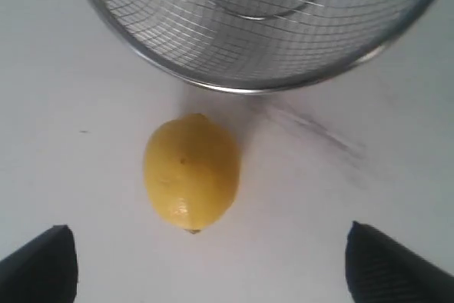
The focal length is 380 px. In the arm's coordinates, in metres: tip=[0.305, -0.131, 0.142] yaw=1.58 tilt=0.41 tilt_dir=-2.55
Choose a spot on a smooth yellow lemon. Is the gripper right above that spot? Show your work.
Smooth yellow lemon: pixel (191, 174)
Where the gripper would land: (255, 196)
Gap right in the picture ~ -0.028 m
Gap up in the picture ~ 0.018 m
Picture right, in the arm's axes = (cos(yaw), sin(yaw)) = (cos(1.58), sin(1.58)) = (-0.009, 1.000)
Picture up, in the arm's axes = (-sin(yaw), cos(yaw)) = (-1.000, -0.009)
Move = gap right * picture right + gap up * picture up = -0.028 * (-0.009, 1.000) + 0.018 * (-1.000, -0.009) = (-0.018, -0.028) m
Target = tip + move = (0.305, -0.131) + (-0.018, -0.028) = (0.287, -0.159) m
Distance to move = sqrt((-0.018)**2 + (-0.028)**2) = 0.033 m
Lined up (within 0.02 m)? 0.033 >= 0.02, so no
